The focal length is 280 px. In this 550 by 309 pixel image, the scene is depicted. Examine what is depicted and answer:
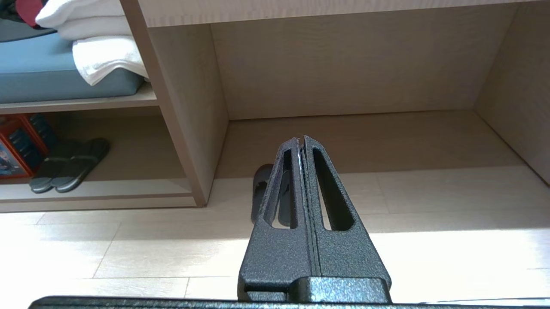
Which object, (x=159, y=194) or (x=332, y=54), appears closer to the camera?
(x=159, y=194)

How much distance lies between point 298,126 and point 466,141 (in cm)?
68.6

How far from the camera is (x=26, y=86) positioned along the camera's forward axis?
0.705 metres

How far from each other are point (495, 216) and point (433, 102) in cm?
58.8

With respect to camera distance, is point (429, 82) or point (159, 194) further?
point (429, 82)

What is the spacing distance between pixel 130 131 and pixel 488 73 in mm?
1542

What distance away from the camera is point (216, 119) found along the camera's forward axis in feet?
3.650

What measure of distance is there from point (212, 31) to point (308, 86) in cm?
44.9

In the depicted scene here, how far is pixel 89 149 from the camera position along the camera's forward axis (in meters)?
1.071

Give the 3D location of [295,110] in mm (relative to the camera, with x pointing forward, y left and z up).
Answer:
(1299, -87, 216)

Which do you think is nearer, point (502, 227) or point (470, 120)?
point (502, 227)

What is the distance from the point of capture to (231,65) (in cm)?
116.9

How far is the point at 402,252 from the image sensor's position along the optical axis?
806mm

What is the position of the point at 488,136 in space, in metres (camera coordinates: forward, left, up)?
(1.146, -0.869, 0.083)

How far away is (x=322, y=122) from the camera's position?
127.5 centimetres

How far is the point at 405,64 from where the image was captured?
1.158 m

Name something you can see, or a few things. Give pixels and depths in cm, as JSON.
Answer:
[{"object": "floor", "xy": [129, 257], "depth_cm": 85.1}]

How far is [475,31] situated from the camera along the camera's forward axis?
107.8 cm
